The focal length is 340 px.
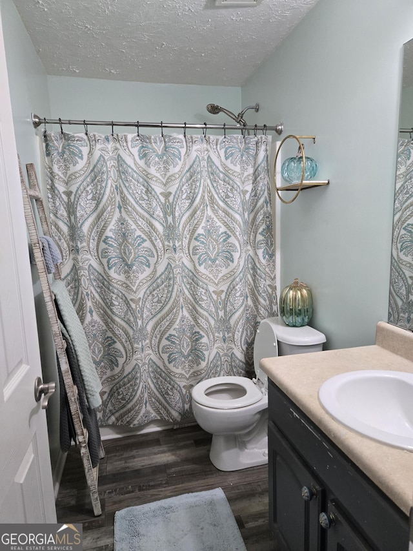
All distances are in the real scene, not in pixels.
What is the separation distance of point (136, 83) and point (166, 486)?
263 cm

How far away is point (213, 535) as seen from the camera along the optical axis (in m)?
1.52

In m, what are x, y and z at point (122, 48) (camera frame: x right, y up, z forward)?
(-0.49, 1.33, 2.00)

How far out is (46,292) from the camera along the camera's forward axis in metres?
1.45

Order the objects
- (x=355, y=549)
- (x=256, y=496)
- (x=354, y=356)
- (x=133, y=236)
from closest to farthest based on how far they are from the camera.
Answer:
(x=355, y=549), (x=354, y=356), (x=256, y=496), (x=133, y=236)

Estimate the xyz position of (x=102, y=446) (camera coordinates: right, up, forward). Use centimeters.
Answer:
(-65, -107, 213)

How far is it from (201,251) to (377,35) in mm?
1345

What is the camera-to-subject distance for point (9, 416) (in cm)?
82

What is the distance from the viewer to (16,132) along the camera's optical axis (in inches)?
58.6

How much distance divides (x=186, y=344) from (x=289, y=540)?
4.08 ft

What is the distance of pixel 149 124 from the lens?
1947 mm

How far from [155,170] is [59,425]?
1593 millimetres

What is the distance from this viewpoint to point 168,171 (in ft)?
6.82

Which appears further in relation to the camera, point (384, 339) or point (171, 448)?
point (171, 448)

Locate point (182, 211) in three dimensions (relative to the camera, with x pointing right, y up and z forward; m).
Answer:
(-0.15, 0.40, 2.13)

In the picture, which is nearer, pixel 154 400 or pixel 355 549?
pixel 355 549

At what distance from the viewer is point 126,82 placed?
8.11ft

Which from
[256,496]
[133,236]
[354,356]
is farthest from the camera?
[133,236]

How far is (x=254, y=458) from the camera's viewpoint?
1963mm

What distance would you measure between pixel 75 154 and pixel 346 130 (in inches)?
56.6

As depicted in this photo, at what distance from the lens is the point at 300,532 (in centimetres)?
108

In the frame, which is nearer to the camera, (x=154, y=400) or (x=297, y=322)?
(x=297, y=322)

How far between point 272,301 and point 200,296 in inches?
19.8
